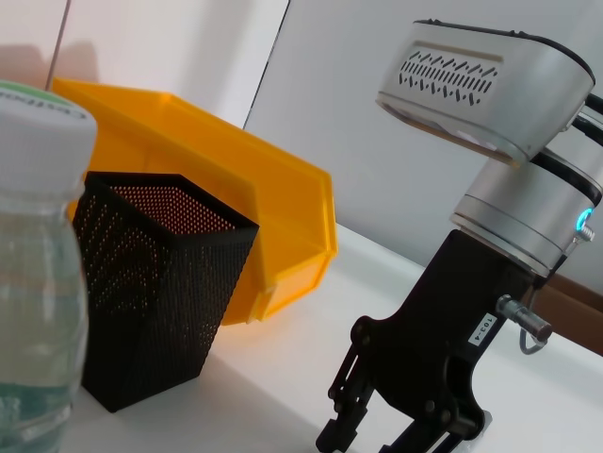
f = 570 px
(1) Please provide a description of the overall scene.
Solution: A robotic arm with a black gripper and a silver camera module is positioned above a white surface. A black mesh pen holder stands in front of a yellow plastic bin, and a clear bottle with a white cap is close to the camera on the left. A pale wall forms the background.
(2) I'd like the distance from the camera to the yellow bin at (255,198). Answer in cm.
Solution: 36.6cm
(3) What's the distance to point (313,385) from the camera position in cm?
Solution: 41.1cm
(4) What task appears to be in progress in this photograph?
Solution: A robotic arm appears to be positioned over a white work surface for tabletop manipulation, although it is not clear which object it will handle.
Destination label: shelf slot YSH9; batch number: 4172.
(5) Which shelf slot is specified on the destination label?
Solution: YSH9
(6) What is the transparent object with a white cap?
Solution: A plastic bottle
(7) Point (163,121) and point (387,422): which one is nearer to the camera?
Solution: point (387,422)
